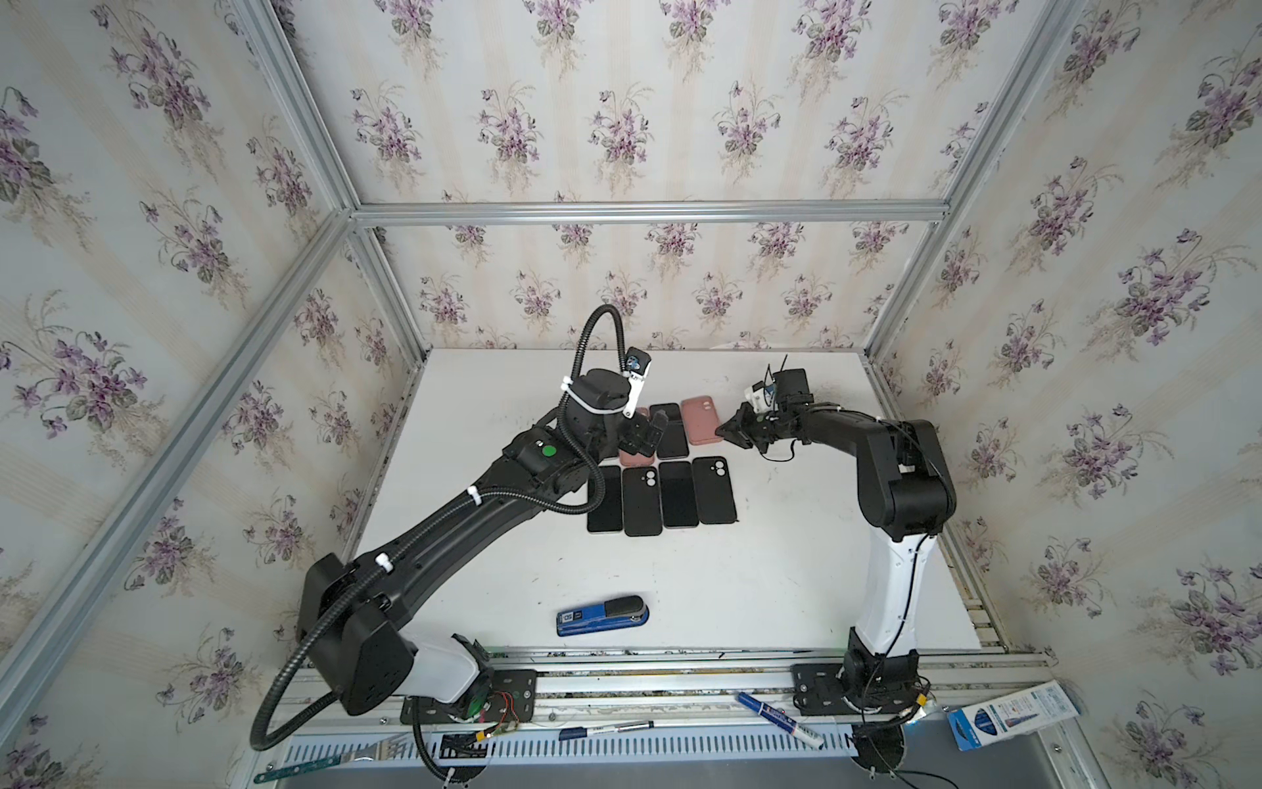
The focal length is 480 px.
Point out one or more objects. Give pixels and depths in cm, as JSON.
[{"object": "aluminium rail base", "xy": [597, 680], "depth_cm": 76.2}, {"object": "blue black stapler", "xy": [616, 611], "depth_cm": 78.3}]
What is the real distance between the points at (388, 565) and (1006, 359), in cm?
103.1
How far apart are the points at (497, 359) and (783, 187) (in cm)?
79.1
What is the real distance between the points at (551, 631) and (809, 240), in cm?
95.9
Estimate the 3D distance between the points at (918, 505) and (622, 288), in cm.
80.7
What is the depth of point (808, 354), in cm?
126.9
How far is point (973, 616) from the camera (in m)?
0.85
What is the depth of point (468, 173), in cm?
97.7
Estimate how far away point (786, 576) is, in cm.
87.1
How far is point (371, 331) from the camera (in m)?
1.07
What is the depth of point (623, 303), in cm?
119.9
